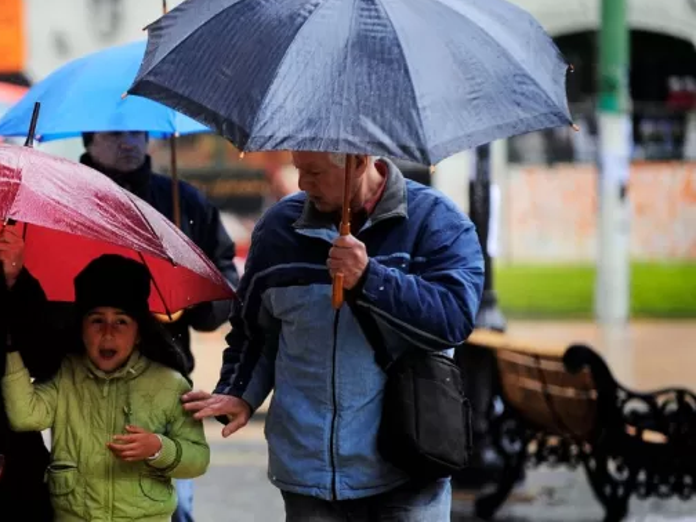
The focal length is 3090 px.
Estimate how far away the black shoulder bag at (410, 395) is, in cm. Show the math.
Opposite edges: (354, 306), (461, 470)
Actual span ≈ 44.9 cm
Span in the image = √((461 − 354)² + (470 − 306)²) = 196 px
Depth = focal length × actual span ÷ span in the image = 3090 × 44.9 ÷ 196 = 707.9 cm
